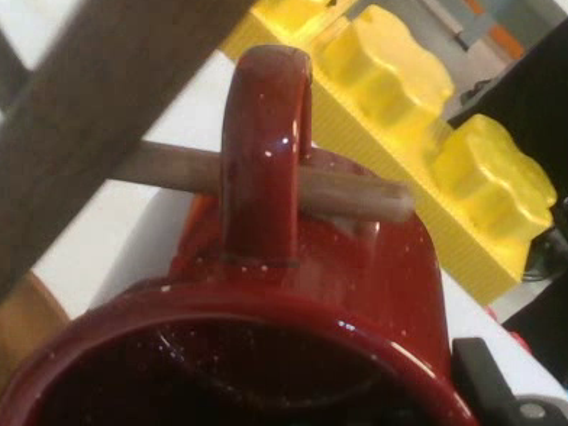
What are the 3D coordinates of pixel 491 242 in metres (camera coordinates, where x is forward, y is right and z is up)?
(0.809, 0.192, -0.028)

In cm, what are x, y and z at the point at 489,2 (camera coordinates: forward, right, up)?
(120.2, 27.8, 28.6)

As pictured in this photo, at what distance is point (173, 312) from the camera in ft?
0.430

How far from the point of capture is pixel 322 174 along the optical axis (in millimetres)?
176

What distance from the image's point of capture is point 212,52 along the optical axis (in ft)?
0.505

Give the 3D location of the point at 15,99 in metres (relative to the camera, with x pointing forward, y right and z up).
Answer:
(0.168, -0.051, 0.022)

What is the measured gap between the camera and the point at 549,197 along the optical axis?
86.1cm

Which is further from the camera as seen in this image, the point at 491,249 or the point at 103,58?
the point at 491,249

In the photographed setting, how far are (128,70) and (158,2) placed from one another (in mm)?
15

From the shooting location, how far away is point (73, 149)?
0.556ft

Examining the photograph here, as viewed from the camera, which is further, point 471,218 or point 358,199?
point 471,218

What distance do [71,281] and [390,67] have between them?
1.684ft

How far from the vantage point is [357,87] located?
31.50 inches

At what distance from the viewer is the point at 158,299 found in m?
0.132

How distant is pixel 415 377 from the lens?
134mm

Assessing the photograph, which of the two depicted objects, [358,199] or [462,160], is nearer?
[358,199]

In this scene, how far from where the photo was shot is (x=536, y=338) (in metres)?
1.057

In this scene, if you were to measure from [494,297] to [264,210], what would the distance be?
71.3 centimetres

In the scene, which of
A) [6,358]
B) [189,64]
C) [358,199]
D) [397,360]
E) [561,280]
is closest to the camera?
[397,360]

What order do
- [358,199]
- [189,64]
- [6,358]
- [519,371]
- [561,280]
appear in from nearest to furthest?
[189,64]
[358,199]
[6,358]
[519,371]
[561,280]

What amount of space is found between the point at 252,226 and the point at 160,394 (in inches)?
2.72

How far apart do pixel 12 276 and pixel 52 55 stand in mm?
57

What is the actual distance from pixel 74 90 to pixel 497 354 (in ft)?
1.291
